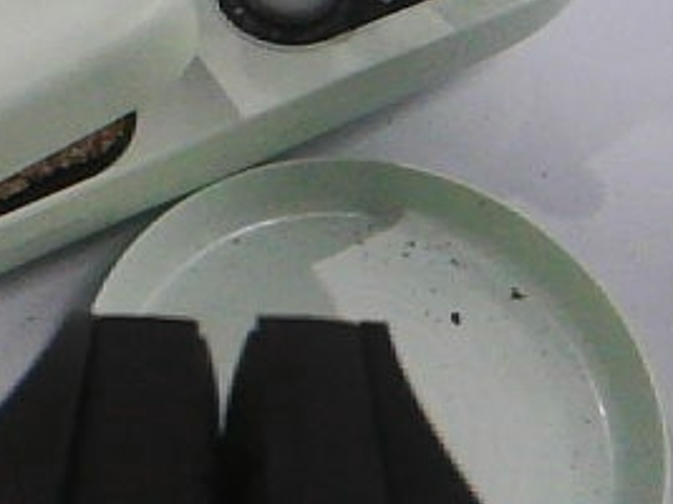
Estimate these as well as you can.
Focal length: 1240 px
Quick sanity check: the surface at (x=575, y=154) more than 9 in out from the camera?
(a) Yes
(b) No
(a)

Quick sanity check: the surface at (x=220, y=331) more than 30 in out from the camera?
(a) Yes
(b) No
(b)

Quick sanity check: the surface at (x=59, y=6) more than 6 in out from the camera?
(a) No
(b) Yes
(b)

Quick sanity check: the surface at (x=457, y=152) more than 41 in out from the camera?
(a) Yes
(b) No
(b)

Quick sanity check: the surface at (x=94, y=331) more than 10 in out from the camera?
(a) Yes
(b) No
(b)

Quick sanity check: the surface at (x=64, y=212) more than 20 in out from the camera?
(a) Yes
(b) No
(b)

